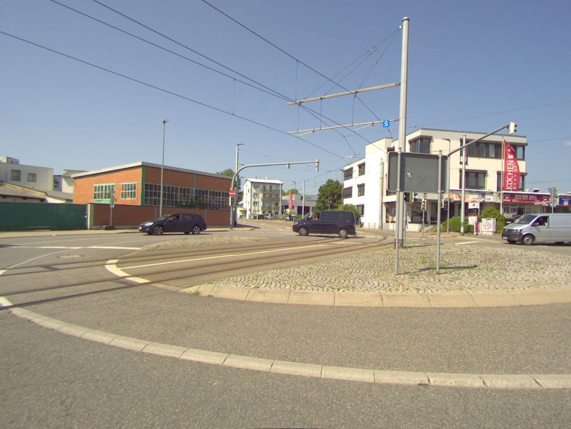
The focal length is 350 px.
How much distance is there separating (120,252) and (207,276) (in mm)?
5656

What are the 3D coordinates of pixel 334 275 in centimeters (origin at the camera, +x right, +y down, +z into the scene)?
(104, 125, 747)

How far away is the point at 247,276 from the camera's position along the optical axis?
735 centimetres

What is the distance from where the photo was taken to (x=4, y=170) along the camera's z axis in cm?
7166

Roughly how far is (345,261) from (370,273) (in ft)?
7.24

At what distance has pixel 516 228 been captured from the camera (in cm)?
2190

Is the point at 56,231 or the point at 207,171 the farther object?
the point at 207,171

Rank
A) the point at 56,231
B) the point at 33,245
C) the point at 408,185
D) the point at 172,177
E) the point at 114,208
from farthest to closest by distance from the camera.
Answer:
the point at 172,177, the point at 114,208, the point at 56,231, the point at 33,245, the point at 408,185

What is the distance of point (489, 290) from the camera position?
19.3 feet

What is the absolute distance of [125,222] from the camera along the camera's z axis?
29.0 meters

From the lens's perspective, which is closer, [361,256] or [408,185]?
[408,185]

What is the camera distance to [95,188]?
3644 cm

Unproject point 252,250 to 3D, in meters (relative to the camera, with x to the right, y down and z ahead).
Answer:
(-1.31, 1.37, 13.81)

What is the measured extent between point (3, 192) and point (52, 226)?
2418 cm

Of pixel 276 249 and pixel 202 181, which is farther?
pixel 202 181

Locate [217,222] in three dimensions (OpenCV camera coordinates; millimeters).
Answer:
(-7291, 788, 37664)

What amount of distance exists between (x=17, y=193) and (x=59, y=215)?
25582 millimetres

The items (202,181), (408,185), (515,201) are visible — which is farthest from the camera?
(515,201)

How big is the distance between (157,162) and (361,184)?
36653 mm

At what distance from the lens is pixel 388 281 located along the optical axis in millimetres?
6596

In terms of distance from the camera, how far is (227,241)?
57.3 feet

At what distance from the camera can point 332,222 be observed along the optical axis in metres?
26.0

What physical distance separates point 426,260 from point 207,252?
756 cm
